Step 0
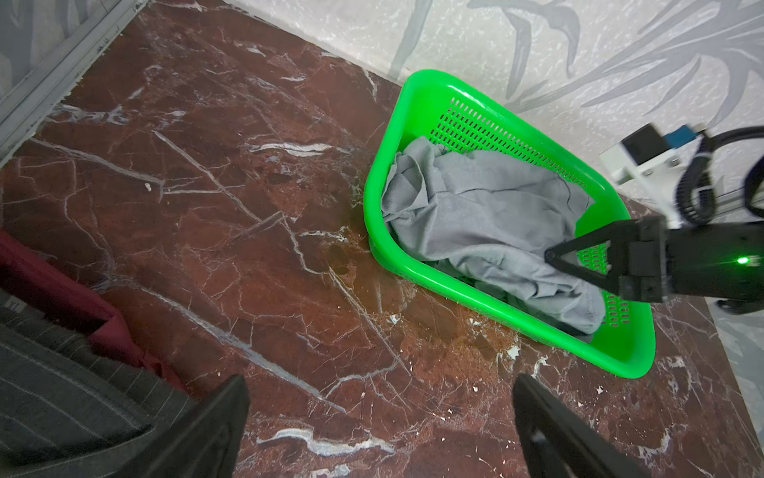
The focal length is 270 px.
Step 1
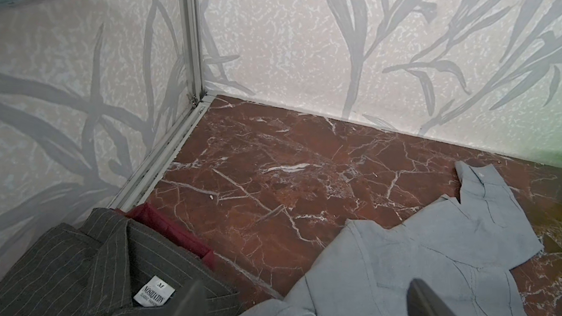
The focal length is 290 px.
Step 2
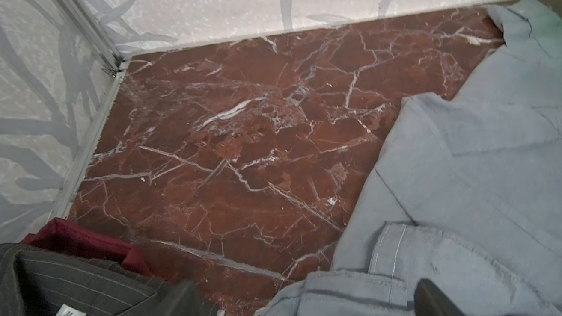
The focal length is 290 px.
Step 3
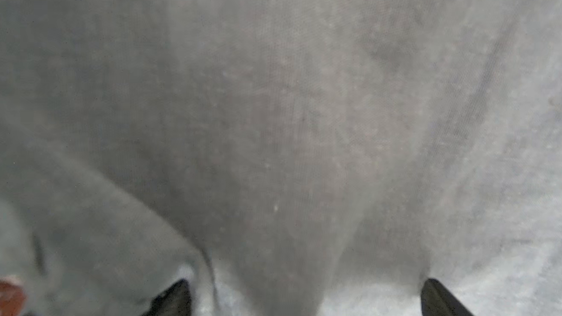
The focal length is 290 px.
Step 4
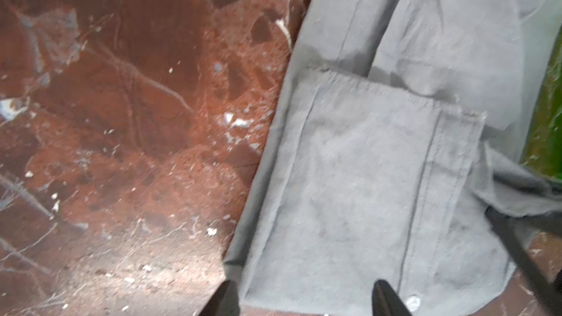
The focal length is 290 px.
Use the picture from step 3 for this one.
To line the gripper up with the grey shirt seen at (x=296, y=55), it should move 1 millimeter to the left and 71 millimeters up.
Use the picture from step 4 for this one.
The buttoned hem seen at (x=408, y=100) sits 149 millimeters from the gripper's fingertips.
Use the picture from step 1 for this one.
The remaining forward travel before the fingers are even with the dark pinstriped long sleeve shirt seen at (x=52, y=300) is 133 millimeters.
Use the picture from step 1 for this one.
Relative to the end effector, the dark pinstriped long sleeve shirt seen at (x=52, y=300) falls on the left.
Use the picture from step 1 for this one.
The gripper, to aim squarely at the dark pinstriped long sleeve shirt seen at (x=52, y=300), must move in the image down.
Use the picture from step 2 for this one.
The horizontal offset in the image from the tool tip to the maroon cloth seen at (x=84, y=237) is 255 millimeters to the left.
